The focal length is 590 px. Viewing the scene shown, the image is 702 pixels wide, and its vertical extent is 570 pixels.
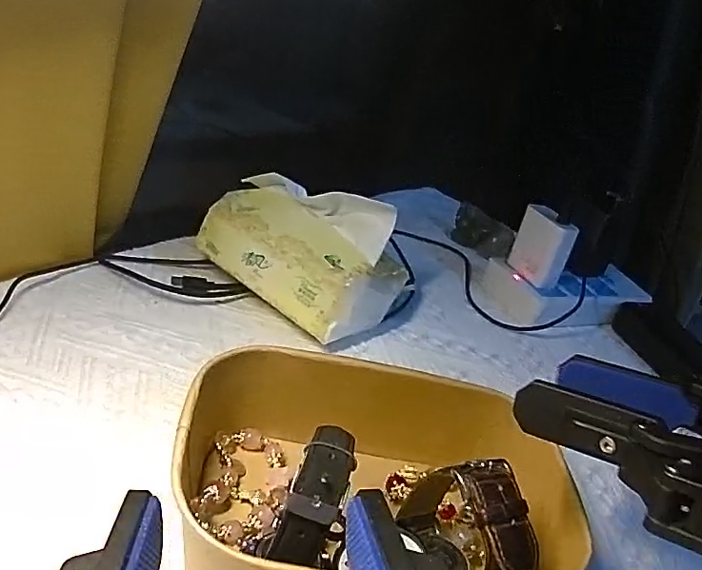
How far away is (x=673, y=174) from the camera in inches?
35.49

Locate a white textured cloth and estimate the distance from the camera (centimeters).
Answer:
(90,339), 31.3 centimeters

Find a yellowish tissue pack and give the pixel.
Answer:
(310, 272)

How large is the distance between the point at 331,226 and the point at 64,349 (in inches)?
7.26

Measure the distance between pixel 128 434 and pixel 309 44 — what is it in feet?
1.257

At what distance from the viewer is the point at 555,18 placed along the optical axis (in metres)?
0.893

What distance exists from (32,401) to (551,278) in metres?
0.393

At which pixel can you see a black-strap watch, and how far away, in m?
(319,481), 0.173 m

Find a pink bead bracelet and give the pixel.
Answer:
(238,491)

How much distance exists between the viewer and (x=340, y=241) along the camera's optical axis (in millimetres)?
374

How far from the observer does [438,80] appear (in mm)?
689

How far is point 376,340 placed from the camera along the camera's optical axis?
1.281ft

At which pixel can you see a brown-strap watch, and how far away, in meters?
(500,520), 0.186 meters

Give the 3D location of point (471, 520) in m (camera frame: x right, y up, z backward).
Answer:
(0.046, -0.084, -0.198)

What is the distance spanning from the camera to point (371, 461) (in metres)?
0.280

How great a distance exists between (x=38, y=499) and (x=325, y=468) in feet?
0.430

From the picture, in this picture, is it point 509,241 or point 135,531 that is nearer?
point 135,531

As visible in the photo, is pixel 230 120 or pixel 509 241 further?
pixel 509 241

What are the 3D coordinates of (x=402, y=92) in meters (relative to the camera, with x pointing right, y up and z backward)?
(0.062, 0.215, -0.634)

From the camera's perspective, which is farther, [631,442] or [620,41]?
[620,41]

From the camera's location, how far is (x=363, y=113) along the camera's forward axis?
0.587m

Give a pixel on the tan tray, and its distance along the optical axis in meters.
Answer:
(381,386), 0.269 meters

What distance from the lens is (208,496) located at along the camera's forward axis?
22.5cm
